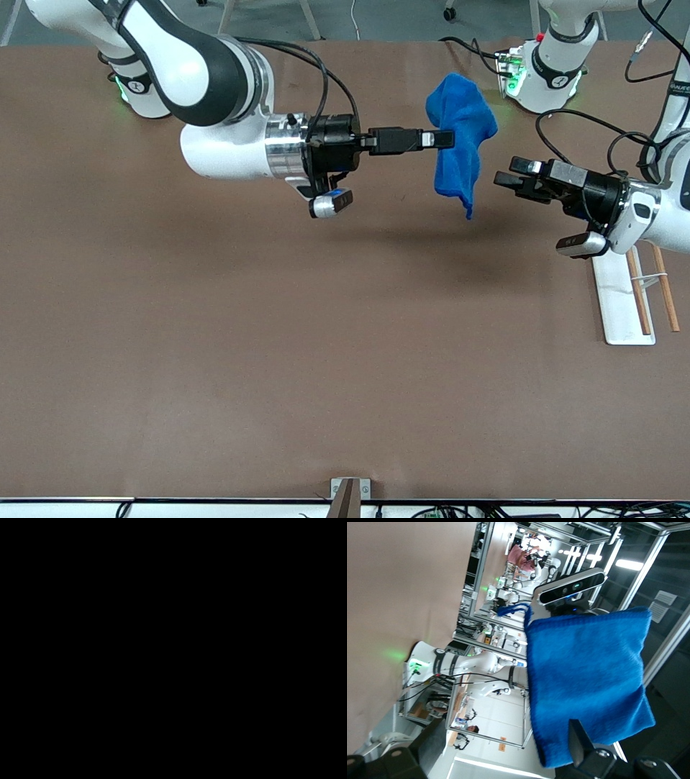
In the plane at right angles to the fingers, the tool must move to align with the towel at <588, 682> by 77 millimeters to the right and 30 millimeters up.
The picture puts the towel at <588, 682> at a depth of 202 millimeters.
